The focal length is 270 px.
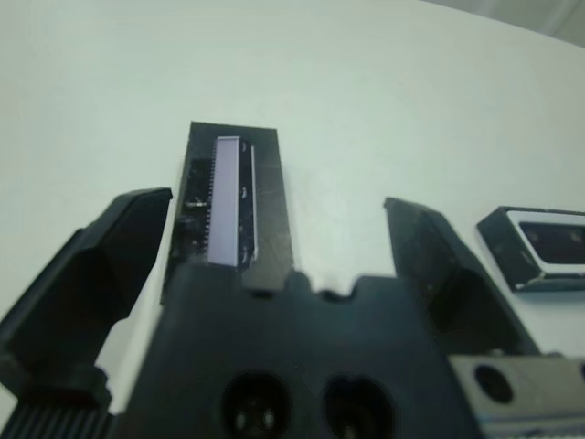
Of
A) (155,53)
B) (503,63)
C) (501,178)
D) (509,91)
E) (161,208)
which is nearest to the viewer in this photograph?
(161,208)

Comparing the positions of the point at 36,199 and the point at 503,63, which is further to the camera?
the point at 503,63

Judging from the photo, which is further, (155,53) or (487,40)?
(487,40)

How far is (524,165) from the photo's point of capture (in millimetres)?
237

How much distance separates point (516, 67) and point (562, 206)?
0.961ft

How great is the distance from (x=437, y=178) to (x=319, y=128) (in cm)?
9.8

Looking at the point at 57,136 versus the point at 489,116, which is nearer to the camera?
the point at 57,136

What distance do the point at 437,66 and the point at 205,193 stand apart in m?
0.349

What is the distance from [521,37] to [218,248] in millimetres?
703

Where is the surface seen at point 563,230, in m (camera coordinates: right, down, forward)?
(0.177, 0.006, 0.161)

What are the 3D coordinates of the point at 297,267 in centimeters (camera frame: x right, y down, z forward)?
(1.1, 2.4, 13.9)

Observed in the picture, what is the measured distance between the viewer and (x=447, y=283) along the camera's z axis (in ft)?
0.238

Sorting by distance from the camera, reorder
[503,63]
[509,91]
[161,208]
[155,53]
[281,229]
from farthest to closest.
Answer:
[503,63]
[509,91]
[155,53]
[281,229]
[161,208]

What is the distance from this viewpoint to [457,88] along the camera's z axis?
0.303 m

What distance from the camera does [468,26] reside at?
1.475 ft

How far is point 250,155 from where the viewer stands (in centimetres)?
15.7

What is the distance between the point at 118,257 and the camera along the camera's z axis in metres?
0.077

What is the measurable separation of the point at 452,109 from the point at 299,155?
0.192 metres

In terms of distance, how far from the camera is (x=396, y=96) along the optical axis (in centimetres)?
27.0

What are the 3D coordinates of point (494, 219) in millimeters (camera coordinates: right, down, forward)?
(134, -1, 164)

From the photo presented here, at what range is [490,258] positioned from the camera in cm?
16.4

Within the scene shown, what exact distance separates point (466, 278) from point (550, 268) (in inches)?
4.82

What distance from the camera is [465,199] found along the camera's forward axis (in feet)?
0.639
